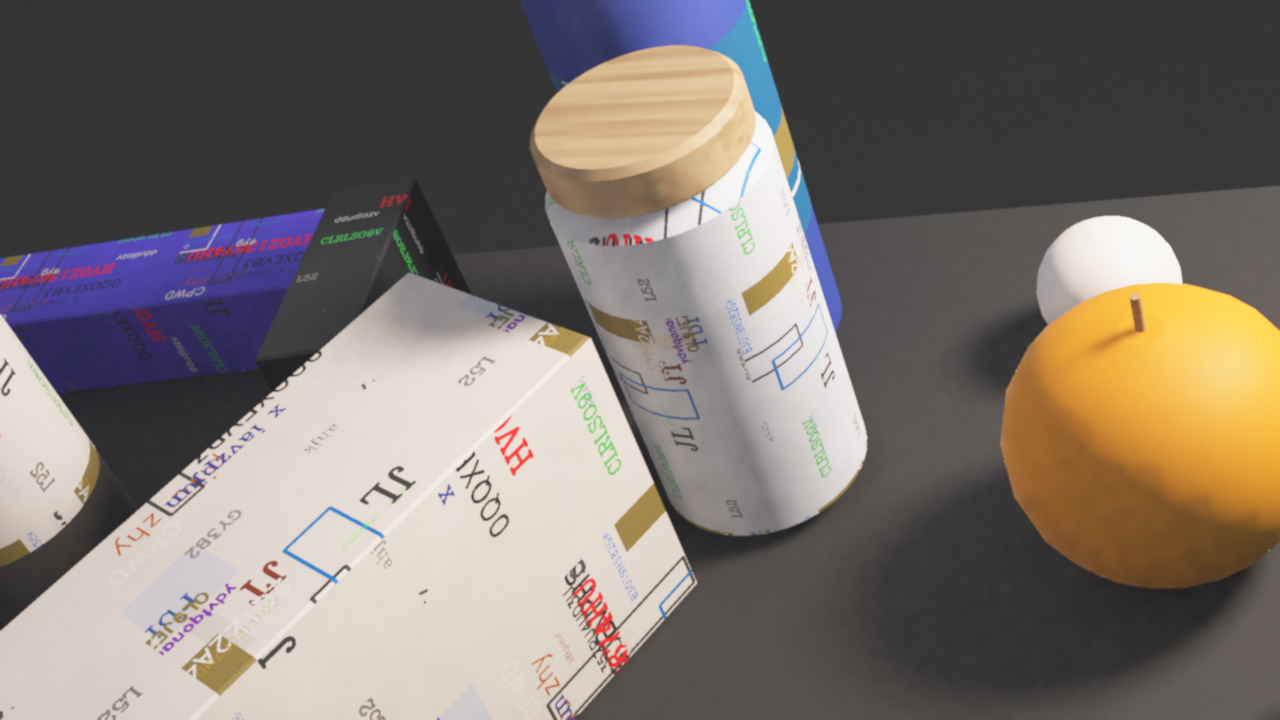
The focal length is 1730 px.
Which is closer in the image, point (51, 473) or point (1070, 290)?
point (1070, 290)

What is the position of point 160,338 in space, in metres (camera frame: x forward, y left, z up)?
(0.626, 0.174, 0.008)

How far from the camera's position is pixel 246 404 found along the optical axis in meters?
0.61

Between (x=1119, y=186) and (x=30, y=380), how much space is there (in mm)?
1290

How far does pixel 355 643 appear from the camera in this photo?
1.297 feet

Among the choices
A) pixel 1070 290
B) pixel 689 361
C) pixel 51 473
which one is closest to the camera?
pixel 689 361

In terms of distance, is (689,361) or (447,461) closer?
(447,461)

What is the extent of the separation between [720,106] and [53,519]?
0.817 ft

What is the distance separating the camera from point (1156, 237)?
0.48 meters

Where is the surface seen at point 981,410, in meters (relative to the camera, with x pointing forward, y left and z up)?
(0.499, -0.098, -0.015)

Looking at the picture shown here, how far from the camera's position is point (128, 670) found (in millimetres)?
385

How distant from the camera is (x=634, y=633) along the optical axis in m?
0.47

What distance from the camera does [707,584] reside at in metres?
0.48

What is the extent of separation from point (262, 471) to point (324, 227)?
12.0 centimetres

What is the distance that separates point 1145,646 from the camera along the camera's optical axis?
1.381 ft

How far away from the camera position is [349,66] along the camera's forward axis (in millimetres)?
2315

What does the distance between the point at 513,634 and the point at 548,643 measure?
14mm

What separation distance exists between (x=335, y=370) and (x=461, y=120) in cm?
169.6

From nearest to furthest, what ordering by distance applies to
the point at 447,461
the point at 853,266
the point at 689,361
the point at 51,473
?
the point at 447,461 < the point at 689,361 < the point at 51,473 < the point at 853,266

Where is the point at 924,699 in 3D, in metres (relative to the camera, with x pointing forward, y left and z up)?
(0.429, -0.071, -0.084)

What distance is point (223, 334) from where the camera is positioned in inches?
24.36

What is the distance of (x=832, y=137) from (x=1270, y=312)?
53.62 inches
